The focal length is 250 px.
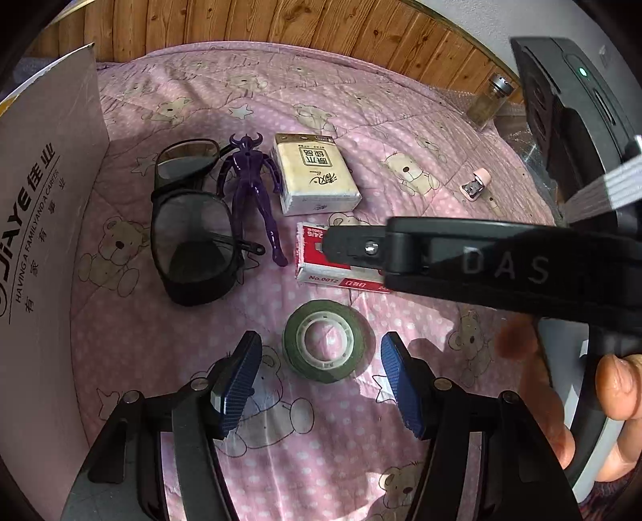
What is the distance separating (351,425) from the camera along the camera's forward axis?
124mm

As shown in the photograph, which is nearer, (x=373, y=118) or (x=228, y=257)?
(x=228, y=257)

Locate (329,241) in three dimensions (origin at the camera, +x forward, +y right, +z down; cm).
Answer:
(12.0, 0.4, -1.5)

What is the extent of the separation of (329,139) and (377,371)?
0.187m

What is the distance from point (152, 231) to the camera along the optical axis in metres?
0.120

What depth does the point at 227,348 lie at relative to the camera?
0.407 feet

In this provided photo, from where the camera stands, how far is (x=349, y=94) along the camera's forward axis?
309 mm

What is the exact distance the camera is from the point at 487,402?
6.4 centimetres

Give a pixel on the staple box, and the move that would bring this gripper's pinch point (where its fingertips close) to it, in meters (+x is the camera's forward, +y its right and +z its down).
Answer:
[316, 261], offset (0.014, -0.002, -0.041)

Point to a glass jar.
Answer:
[491,100]

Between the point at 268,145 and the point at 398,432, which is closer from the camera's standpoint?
the point at 398,432

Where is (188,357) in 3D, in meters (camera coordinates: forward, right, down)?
(0.115, -0.072, 0.047)

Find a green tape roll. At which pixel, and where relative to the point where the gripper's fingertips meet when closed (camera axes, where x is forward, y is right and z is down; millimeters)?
(325, 346), offset (10, 3, 9)

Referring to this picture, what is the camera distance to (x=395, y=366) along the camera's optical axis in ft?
0.323

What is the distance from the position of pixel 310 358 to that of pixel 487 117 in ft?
2.372

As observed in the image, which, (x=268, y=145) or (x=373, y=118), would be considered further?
(x=373, y=118)

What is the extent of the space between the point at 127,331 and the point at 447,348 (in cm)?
21.7

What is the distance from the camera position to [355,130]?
0.252m

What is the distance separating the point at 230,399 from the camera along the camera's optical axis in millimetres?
73

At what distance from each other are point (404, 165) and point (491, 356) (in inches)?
8.43

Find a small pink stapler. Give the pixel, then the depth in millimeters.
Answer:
(475,186), 265 millimeters

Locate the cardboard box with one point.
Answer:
(36, 224)
